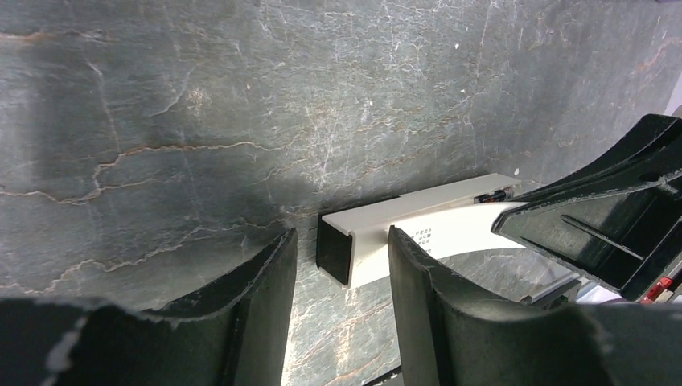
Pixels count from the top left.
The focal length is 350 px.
Give the depth of point (421, 314) relative to the camera. Use metres. around 0.084 meters
Give the depth of point (34, 192) relative to the camera. Use metres. around 0.092 meters
Give the depth of point (260, 152) relative to the camera. Use metres. around 0.130 meters
Give the depth of point (58, 141) relative to the camera. Use metres. around 0.091 meters
Give the depth of point (432, 172) relative to the camera. Use metres. around 0.202 meters
